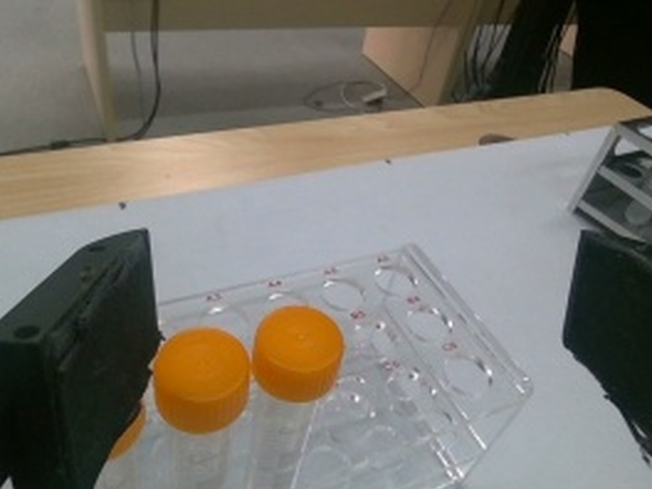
[request] Is the spot at 282,38 further back in the scene than the spot at 440,201? Yes or no?
[reply] Yes
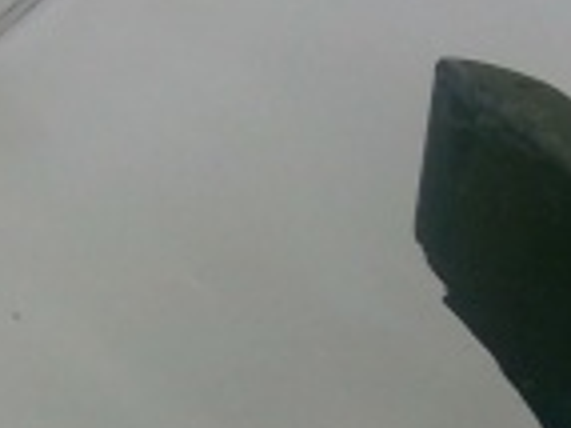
[request] Is the spot at 453,6 further back in the scene than the spot at 225,342? Yes or no?
[reply] Yes
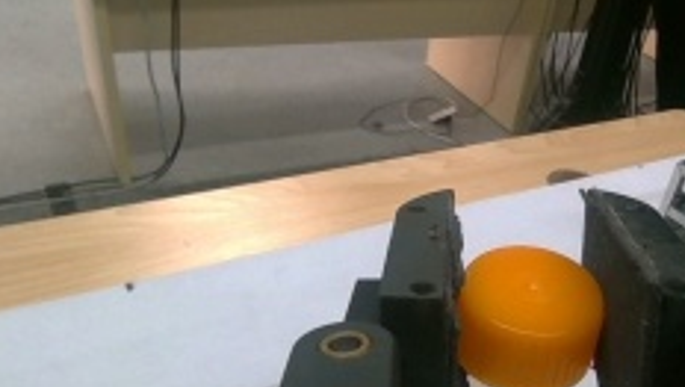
[request] Is the spot at 314,190 further back in the scene than the spot at 252,57? Yes or no?
[reply] No
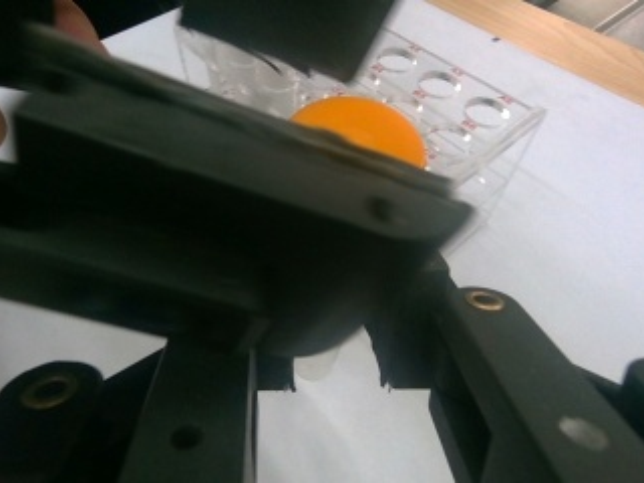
[request] Is the spot at 532,256 further back in the scene than the spot at 498,81? Yes or no?
[reply] No
